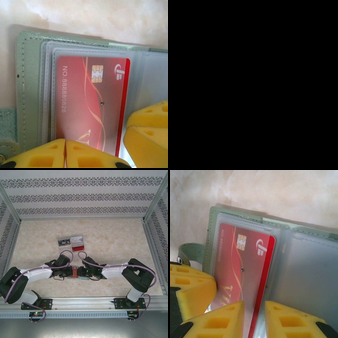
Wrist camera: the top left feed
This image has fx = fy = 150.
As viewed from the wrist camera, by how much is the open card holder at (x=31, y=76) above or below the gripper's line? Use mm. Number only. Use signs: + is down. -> -45
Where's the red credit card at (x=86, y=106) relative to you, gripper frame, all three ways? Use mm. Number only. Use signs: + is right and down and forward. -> (13, -24, 10)
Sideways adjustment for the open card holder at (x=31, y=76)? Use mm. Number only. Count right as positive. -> -18
